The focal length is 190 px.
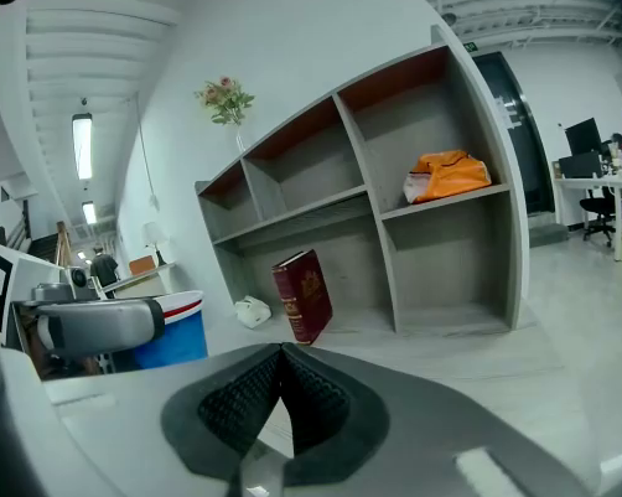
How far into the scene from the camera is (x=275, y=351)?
3.67 inches

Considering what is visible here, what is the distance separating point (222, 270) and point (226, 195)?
1.111 ft

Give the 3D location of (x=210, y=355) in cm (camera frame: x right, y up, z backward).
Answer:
(-32.1, -34.9, -49.9)

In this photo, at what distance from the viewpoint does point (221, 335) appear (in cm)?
62.0

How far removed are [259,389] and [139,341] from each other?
0.228 ft

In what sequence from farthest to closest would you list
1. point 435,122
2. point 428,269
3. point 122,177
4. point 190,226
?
point 122,177 → point 190,226 → point 428,269 → point 435,122

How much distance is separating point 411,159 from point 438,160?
11.0 centimetres

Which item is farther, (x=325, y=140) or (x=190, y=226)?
(x=190, y=226)

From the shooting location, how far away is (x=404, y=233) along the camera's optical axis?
0.476 meters

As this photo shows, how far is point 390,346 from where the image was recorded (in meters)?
0.381

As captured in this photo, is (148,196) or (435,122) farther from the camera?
(148,196)

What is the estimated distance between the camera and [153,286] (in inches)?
34.31

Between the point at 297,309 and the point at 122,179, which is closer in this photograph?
the point at 297,309

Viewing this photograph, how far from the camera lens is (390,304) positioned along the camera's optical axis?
0.539 m

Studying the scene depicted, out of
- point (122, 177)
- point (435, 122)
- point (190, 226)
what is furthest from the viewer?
point (122, 177)

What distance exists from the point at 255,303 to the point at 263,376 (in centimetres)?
63.1

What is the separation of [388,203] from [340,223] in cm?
14.9

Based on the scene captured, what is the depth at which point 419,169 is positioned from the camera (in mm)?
353

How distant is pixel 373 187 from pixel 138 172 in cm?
227.2

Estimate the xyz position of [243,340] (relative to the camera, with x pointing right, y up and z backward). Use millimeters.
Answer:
(-220, -307, -555)

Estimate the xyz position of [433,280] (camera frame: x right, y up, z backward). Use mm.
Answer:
(329, -83, -463)

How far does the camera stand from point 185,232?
1.080 m

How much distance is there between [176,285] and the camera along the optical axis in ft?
4.776
